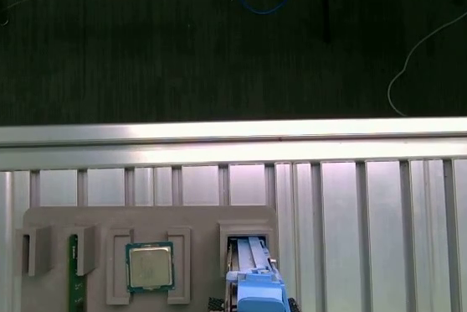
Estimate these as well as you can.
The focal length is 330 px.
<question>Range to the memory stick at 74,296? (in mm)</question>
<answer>245 mm</answer>
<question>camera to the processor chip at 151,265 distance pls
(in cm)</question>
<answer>25 cm</answer>
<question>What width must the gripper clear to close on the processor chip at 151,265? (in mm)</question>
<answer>38 mm</answer>
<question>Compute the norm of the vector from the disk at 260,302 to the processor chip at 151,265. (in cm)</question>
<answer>16 cm</answer>
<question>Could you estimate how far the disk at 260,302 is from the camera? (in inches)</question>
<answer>5 in</answer>
